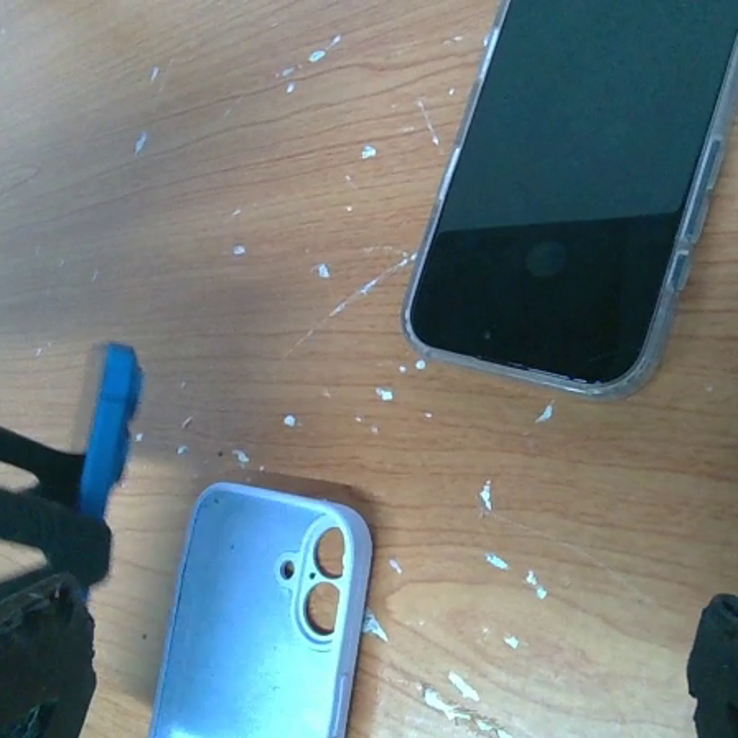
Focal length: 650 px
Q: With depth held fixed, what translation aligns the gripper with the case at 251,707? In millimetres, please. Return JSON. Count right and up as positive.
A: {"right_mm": -47, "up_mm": -117}
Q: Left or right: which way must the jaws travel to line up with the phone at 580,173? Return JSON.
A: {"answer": "right"}
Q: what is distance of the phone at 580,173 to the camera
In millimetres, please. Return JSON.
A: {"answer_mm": 175}
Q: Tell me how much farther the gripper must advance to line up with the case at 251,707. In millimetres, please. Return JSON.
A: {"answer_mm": 69}
